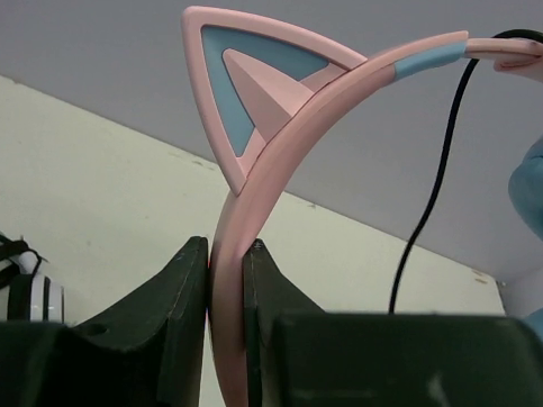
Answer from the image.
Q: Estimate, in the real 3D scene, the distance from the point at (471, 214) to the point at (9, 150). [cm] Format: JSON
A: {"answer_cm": 79.6}
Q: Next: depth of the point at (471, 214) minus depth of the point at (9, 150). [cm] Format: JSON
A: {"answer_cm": 22.4}
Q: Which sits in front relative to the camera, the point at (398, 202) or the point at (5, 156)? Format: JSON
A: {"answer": "point at (5, 156)"}
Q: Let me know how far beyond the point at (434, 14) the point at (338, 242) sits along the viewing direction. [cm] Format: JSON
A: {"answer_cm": 24.8}
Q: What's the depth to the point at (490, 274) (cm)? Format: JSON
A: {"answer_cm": 97.4}
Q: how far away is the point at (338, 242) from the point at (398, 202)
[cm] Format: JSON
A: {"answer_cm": 13.4}
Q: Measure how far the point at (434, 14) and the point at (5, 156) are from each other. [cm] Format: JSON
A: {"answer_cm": 62.3}
